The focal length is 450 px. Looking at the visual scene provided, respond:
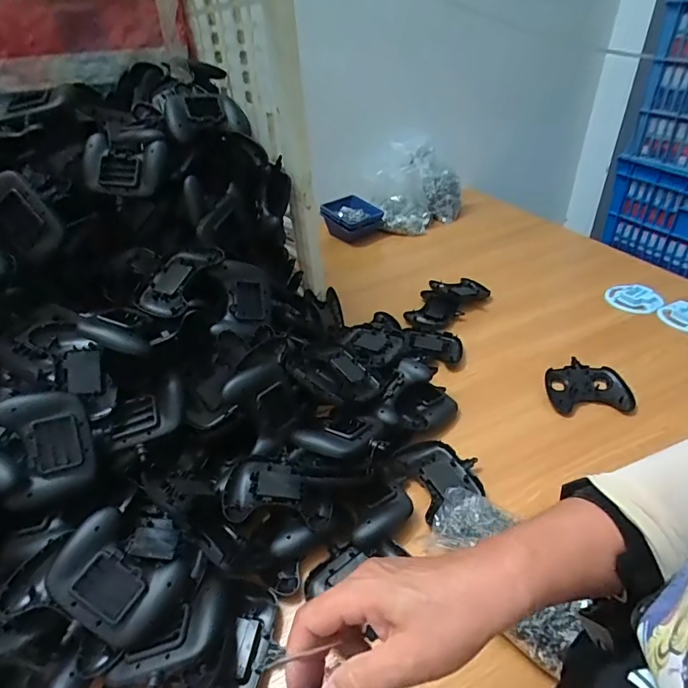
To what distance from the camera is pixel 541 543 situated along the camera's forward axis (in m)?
0.259

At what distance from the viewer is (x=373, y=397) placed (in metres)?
0.659

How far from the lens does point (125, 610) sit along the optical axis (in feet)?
1.444

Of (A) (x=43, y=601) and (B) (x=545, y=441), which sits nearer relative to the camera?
(A) (x=43, y=601)

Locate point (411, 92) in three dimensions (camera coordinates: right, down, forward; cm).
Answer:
(14.5, -54.5, 97.8)

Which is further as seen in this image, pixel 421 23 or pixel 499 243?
pixel 499 243

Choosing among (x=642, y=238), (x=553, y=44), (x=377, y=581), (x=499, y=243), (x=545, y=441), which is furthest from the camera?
(x=642, y=238)

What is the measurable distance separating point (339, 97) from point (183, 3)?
0.391m

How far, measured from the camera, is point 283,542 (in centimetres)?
52.5

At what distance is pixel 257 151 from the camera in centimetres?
67.5

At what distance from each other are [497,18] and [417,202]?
527mm

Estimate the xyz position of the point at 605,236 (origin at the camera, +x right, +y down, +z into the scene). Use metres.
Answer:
(0.869, -0.357, 1.499)

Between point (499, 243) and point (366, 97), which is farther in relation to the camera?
point (499, 243)

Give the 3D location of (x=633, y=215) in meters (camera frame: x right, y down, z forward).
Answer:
(0.871, -0.388, 1.359)

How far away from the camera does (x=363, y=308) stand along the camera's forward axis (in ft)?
3.078

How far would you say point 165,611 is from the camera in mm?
453

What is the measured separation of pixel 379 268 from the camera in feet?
3.728

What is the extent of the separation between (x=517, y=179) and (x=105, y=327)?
1456 mm

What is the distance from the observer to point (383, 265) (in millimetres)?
1145

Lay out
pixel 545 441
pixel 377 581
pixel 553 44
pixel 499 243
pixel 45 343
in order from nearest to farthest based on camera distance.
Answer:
pixel 377 581
pixel 45 343
pixel 545 441
pixel 553 44
pixel 499 243

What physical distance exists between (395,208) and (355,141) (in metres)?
0.199

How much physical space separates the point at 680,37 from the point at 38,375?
50.36 inches

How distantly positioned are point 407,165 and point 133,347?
35.74 inches
